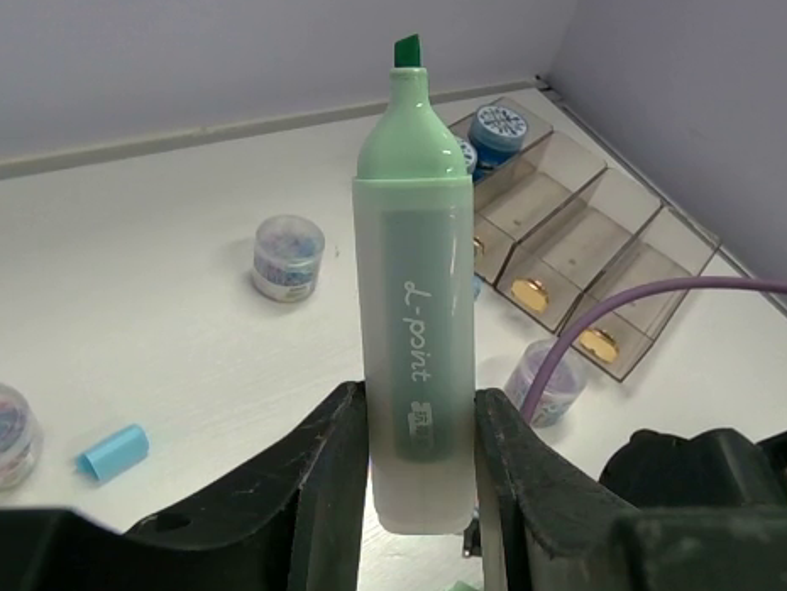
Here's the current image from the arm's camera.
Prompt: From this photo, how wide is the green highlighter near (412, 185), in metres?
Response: Around 0.022 m, I'd say.

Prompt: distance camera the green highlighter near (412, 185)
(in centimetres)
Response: The green highlighter near (412, 185) sits about 12.4 cm away.

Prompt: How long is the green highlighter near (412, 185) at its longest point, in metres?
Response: It's 0.103 m long.

